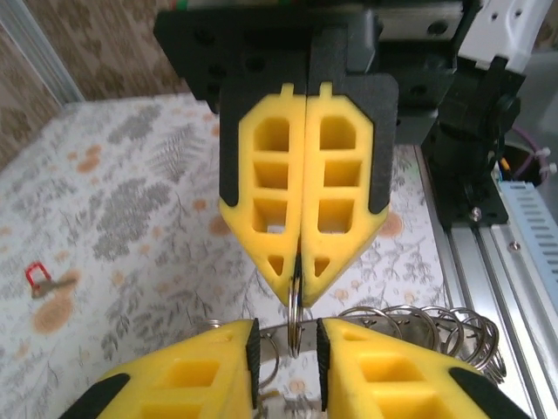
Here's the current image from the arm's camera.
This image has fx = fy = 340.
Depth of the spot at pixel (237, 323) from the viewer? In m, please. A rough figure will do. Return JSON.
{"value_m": 0.09}
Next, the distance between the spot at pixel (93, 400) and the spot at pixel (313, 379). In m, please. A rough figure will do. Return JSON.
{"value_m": 0.28}
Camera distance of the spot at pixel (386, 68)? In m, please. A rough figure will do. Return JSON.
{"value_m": 0.12}
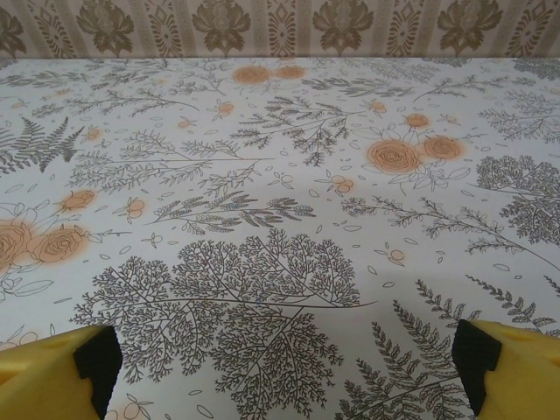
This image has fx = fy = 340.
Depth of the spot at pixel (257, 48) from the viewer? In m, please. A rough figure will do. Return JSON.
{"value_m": 0.42}
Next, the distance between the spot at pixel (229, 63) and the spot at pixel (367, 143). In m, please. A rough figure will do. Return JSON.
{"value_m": 0.19}
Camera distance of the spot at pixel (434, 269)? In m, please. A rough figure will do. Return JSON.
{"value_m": 0.20}
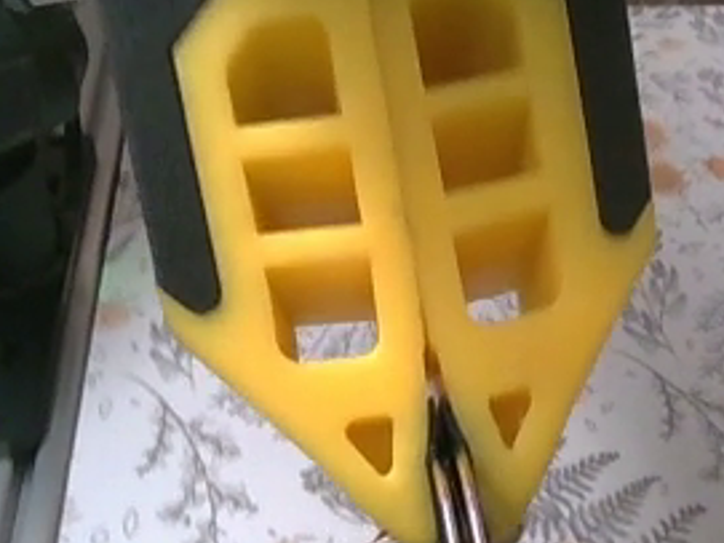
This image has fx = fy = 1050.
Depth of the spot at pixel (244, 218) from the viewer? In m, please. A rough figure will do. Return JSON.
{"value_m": 0.11}
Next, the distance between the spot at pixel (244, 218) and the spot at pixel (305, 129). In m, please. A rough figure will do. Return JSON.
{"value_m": 0.01}
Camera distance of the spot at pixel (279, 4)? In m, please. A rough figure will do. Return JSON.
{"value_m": 0.10}
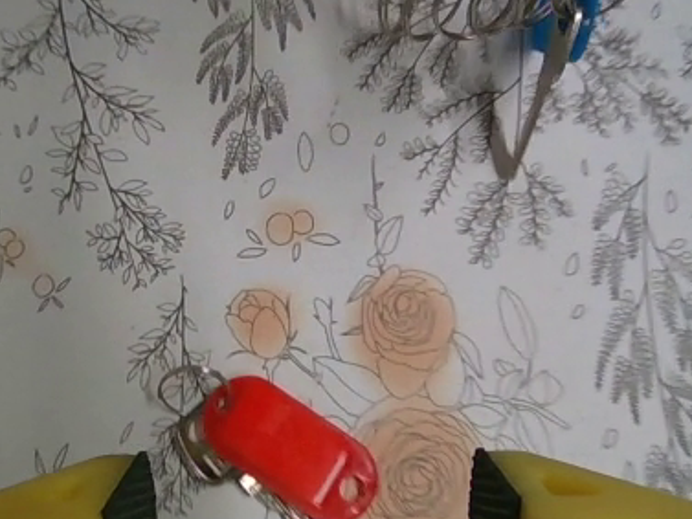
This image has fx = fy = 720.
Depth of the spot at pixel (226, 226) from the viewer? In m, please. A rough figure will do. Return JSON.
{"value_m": 0.19}
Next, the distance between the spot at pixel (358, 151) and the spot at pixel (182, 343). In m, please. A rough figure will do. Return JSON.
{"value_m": 0.07}
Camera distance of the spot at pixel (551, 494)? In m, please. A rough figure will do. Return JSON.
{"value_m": 0.08}
